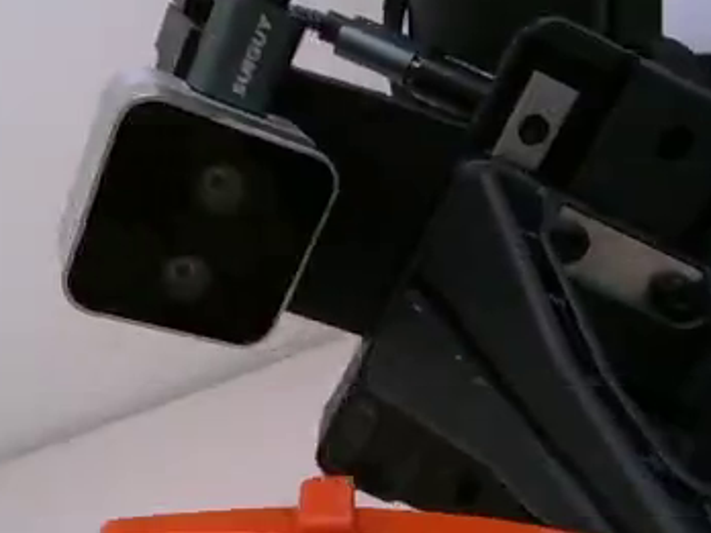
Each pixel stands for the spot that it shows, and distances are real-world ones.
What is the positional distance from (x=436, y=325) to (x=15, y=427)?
34.40 inches

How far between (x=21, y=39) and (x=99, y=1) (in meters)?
0.08

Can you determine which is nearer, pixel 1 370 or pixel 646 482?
pixel 646 482

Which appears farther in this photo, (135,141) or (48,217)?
(48,217)

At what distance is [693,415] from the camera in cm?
12.7

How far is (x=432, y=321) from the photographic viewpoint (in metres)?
0.13

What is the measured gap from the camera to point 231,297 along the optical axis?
0.488ft

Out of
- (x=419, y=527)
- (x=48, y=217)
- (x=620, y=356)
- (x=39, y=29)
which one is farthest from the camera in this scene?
(x=48, y=217)

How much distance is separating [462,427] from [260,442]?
68.9cm

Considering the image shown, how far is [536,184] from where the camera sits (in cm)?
13.6

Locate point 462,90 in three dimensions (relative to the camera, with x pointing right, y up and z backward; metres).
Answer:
(0.023, 0.037, -0.174)

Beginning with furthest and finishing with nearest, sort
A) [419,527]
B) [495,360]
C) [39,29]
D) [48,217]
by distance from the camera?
[48,217] → [39,29] → [495,360] → [419,527]

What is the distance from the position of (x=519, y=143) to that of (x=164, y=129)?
67 millimetres

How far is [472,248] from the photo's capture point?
13.0 centimetres

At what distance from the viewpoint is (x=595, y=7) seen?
21.2 centimetres

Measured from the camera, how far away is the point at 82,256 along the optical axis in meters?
0.14

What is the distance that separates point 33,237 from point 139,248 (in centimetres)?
75.0

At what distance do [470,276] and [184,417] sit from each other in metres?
0.79

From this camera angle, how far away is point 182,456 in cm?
79.6

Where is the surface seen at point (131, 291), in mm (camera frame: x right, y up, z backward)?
(-40, -5, -142)

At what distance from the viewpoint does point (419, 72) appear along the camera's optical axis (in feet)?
0.58

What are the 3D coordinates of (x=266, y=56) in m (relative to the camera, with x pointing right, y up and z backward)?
(-0.016, 0.037, -0.144)
